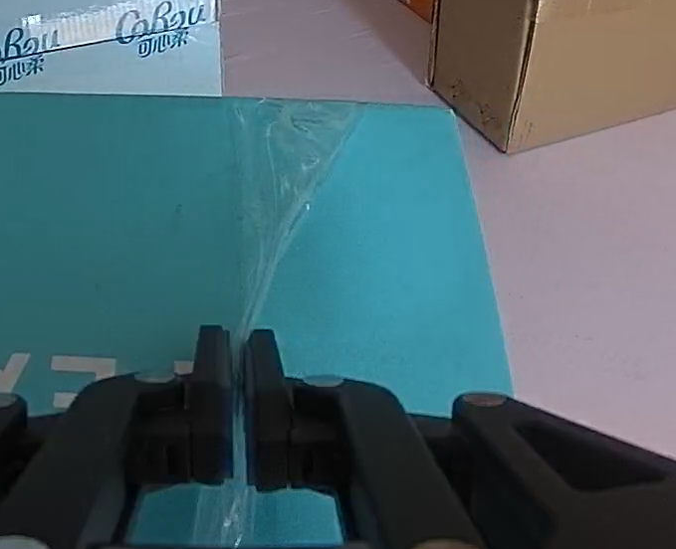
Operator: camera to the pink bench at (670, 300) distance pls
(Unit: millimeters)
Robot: Roughly 430 mm.
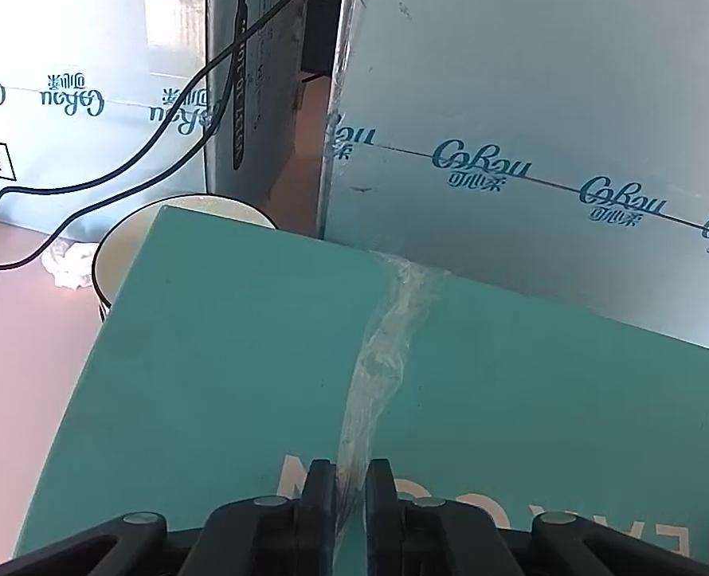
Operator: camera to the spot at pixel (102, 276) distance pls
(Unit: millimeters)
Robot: Roughly 296 mm.
